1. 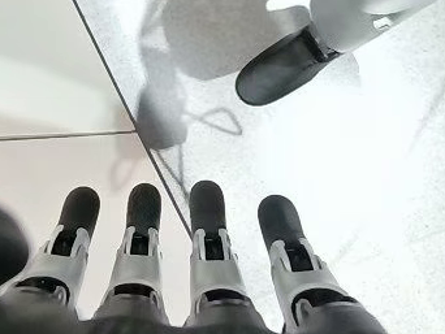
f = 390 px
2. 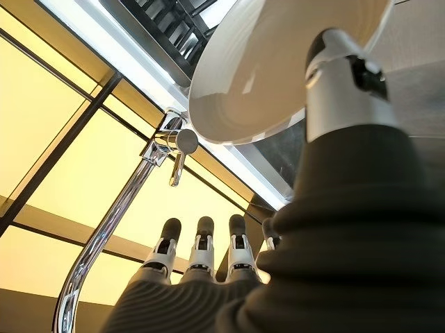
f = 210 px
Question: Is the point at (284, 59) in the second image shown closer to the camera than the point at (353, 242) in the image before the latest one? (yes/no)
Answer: yes

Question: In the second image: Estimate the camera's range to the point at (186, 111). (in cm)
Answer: 38.6 centimetres

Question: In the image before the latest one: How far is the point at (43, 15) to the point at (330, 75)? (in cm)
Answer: 36.6 centimetres

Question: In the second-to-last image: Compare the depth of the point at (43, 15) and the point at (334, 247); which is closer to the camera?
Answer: the point at (43, 15)

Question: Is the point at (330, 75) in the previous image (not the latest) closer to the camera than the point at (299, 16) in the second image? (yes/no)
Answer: no

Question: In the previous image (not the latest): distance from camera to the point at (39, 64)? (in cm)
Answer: 33.0 centimetres

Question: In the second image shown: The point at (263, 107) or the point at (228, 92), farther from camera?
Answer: the point at (228, 92)

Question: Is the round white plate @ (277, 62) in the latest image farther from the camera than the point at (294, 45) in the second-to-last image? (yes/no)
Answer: no

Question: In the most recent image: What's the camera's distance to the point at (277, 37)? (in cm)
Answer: 22.1 centimetres

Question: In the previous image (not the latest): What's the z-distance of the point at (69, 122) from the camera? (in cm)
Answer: 33.6 centimetres

